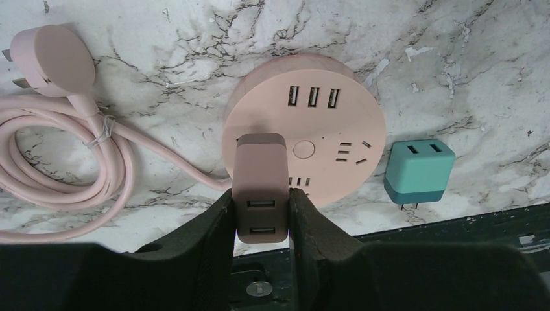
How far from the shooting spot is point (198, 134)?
8.13 inches

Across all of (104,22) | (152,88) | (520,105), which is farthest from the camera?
(520,105)

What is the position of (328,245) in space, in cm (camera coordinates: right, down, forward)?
(1.3, 2.3, 7.4)

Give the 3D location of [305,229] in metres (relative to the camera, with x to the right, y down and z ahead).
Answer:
(0.009, 0.022, 0.089)

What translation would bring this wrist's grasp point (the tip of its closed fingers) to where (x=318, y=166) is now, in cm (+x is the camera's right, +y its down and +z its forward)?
(3.5, -1.3, 4.5)

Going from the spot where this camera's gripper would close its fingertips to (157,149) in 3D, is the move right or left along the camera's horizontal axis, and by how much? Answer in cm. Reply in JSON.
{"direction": "left", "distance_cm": 8.0}

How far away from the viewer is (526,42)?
18.2cm

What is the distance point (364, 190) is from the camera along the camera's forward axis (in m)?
0.249

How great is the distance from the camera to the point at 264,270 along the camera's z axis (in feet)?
1.015

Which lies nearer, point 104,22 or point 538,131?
point 104,22

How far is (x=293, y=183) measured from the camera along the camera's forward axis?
20.1 cm

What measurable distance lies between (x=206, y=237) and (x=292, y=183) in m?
0.124

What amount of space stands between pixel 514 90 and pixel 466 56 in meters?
0.052

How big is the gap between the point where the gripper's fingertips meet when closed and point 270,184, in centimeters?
2.7

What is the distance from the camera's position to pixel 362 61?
18.3 cm

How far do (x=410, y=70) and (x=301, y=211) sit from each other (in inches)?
5.51

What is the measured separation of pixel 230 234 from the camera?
111 mm

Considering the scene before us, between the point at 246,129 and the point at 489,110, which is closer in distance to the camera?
the point at 246,129

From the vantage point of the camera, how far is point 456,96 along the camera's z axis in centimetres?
20.2

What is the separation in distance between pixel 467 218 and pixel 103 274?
12.91 inches

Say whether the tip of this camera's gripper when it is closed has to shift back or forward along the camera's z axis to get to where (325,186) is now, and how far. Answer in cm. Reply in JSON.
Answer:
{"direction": "forward", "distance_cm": 5.6}

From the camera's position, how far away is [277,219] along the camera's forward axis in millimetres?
130

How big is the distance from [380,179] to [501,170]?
0.109 metres

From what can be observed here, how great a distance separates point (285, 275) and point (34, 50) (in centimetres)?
28.8

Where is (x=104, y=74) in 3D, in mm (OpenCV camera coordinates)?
(-111, -54, 178)

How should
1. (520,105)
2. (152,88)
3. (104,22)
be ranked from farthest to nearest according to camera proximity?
(520,105) > (152,88) > (104,22)

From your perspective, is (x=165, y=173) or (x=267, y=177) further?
(x=165, y=173)
